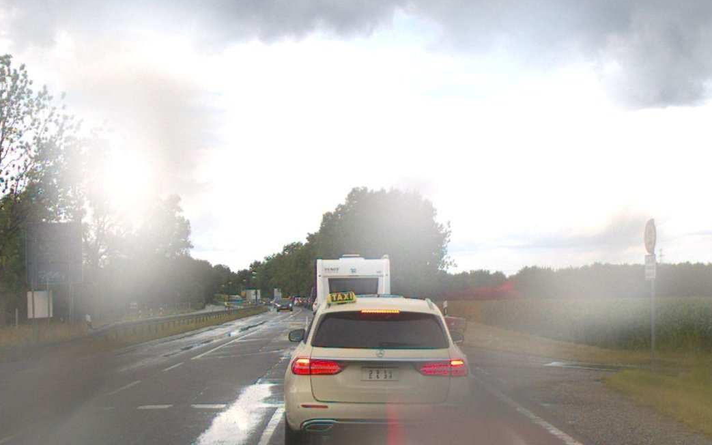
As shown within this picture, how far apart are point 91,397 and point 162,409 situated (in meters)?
3.36

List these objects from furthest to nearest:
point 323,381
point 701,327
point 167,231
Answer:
point 167,231 > point 701,327 > point 323,381

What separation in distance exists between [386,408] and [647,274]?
1178cm

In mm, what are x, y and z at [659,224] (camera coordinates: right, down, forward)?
(5572, 41, 20312)

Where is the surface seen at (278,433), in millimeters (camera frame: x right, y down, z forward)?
(-847, 2190, 11889)

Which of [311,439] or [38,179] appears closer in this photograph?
[311,439]

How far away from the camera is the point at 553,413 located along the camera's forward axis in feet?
45.5

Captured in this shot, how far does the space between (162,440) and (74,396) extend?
22.6 ft

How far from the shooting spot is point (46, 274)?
169 ft

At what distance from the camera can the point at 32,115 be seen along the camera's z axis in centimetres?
4804

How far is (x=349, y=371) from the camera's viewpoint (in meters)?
9.86

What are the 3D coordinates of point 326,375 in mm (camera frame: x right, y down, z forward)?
(-264, 1308, 9855)

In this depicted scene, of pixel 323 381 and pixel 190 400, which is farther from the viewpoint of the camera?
pixel 190 400

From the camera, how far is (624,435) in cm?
1233

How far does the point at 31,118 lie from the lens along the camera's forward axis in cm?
4866

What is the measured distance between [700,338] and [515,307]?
33.6m

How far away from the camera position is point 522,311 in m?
63.2

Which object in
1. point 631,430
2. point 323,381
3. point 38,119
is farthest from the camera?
point 38,119

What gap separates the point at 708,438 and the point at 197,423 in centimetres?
593

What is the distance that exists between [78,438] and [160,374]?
35.0 ft

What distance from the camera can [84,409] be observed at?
1523 centimetres

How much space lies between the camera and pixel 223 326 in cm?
7300

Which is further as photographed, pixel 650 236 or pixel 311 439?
pixel 650 236
